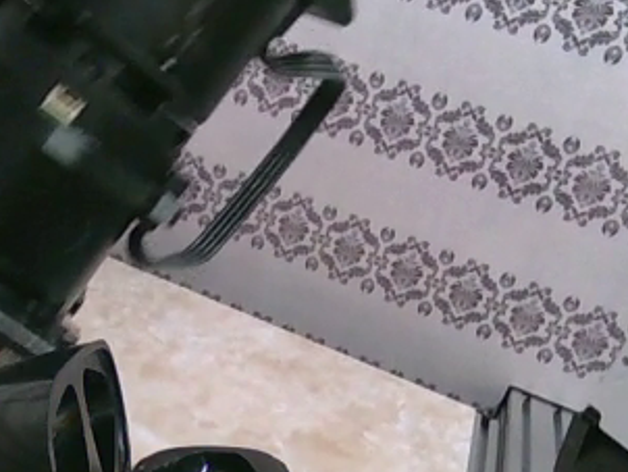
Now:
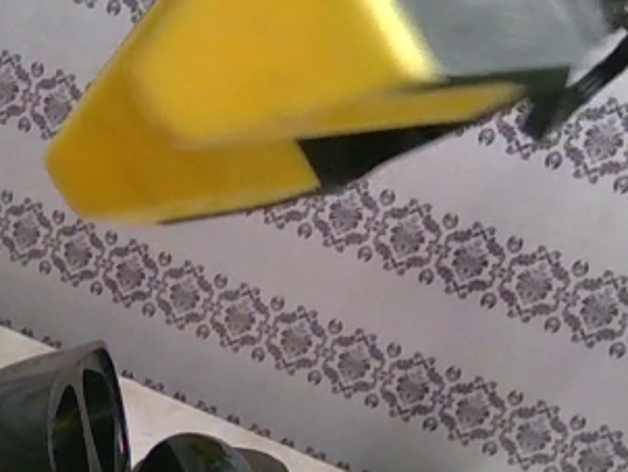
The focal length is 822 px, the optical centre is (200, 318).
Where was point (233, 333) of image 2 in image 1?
[287, 243]
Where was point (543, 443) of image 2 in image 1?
[600, 350]
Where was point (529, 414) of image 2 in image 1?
[585, 321]
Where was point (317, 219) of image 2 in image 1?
[368, 125]
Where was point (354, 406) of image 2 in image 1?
[407, 314]
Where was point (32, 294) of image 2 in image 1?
hidden
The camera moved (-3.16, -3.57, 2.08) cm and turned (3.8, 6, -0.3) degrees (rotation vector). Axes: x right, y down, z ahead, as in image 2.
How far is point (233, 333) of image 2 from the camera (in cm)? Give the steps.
Same point in image 1: (287, 243)
Lens distortion: small
Corrected for the turn = (287, 243) rotated by (-3.8, -6, 0.3) degrees = (201, 298)
Shift in y = 298 - 333 = -35 px
Pixels from centre = 298 - 318 = -20 px
Depth = (focal length * move down - pixels from centre * move ahead) / shift = (822 * (-3.57) - (-20) * 2.08) / (-35) = (-2934.54 - (-41.6)) / (-35) = -2892.94 / (-35) = 82.7 cm
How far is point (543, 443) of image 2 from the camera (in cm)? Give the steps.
Same point in image 1: (600, 350)
Lens distortion: small
Corrected for the turn = (600, 350) rotated by (-3.8, -6, 0.3) degrees = (500, 404)
Shift in x = 500 - 543 = -43 px
Pixels from centre = 500 - 200 = 300 px
Depth = (focal length * move right - pixels from centre * move ahead) / shift = (822 * (-3.16) - 300 * 2.08) / (-43) = (-2597.52 - 624) / (-43) = -3221.52 / (-43) = 74.9 cm
